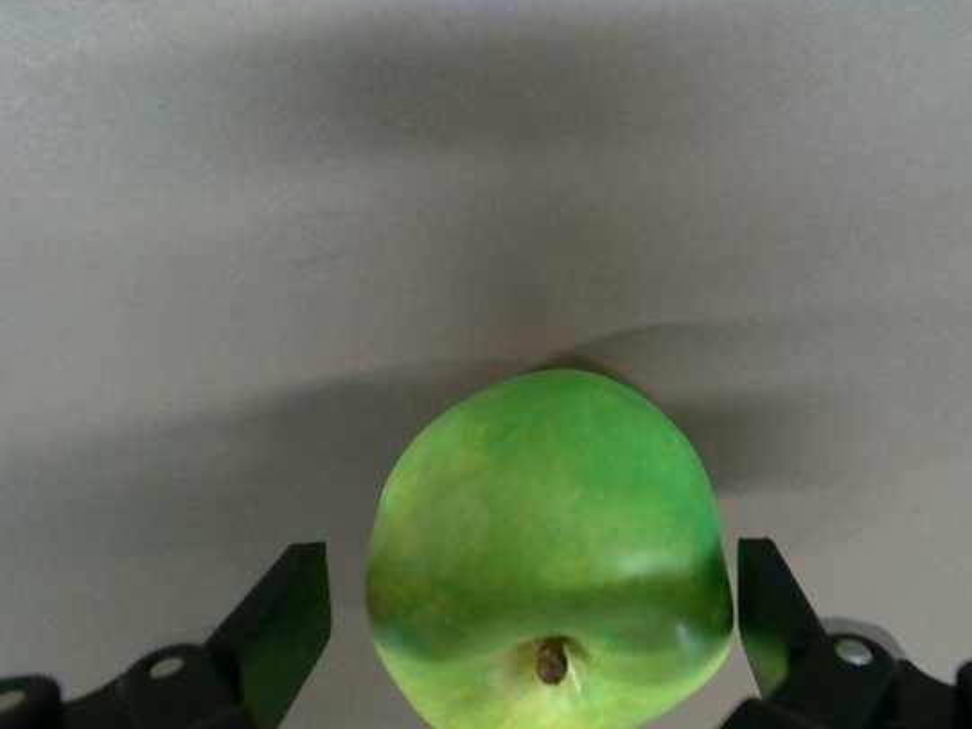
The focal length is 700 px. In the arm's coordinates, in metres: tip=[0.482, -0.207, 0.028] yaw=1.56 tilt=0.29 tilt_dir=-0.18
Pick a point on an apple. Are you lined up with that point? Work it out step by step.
Apple: pixel (548, 586)
Where the gripper would land: (533, 553)
Error right in the picture: about 0.007 m
Error up in the picture: about 0.022 m (measured in the arm's xy plane; from this camera angle, the point appears below the landing spot)
Picture right, in the arm's axes = (cos(yaw), sin(yaw)) = (cos(1.56), sin(1.56)) = (0.011, 1.000)
Picture up, in the arm's axes = (-sin(yaw), cos(yaw)) = (-1.000, 0.011)
Move = error right * picture right + error up * picture up = 0.007 * (0.011, 1.000) + 0.022 * (-1.000, 0.011) = (-0.022, 0.007) m
New position = tip + move = (0.482, -0.207) + (-0.022, 0.007) = (0.460, -0.200) m
Distance to move = sqrt((-0.022)^2 + 0.007^2) = 0.023 m
Lined up (within 0.02 m)? 0.023 >= 0.02, so no
